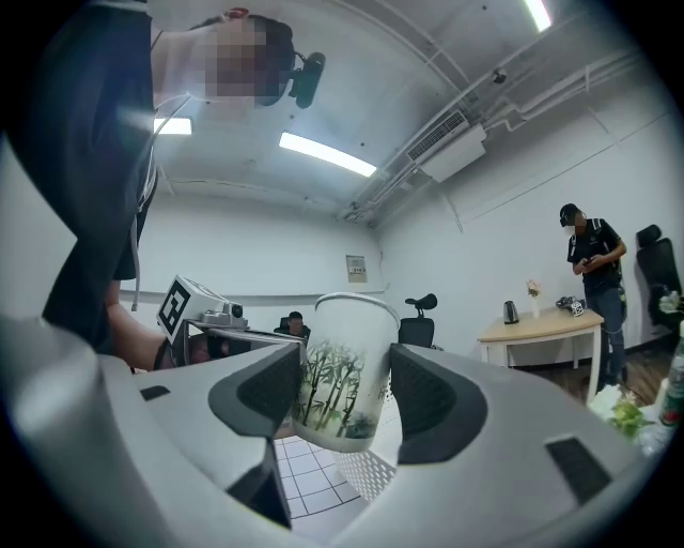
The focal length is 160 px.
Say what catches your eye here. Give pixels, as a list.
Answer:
- white paper cup (345, 371)

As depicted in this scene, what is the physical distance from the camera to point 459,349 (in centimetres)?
200.2

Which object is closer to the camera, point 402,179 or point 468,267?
point 468,267

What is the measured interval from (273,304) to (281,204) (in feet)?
6.189

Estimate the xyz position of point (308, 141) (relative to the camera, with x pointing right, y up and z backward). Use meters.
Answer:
(-0.389, 1.414, -1.477)

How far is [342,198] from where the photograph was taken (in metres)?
3.045

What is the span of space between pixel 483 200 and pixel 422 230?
1.119m

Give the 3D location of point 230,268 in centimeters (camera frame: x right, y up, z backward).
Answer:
(-178.4, 4.3, -224.0)

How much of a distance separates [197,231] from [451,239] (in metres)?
4.067

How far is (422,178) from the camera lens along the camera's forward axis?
2.498 m

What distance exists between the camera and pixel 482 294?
1.787m

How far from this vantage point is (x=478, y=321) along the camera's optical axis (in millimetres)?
1811

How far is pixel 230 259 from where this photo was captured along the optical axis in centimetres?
226.6

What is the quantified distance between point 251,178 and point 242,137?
29.29 inches

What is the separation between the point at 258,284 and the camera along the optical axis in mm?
2401

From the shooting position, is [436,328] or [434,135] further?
[436,328]

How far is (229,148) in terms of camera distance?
5.444ft
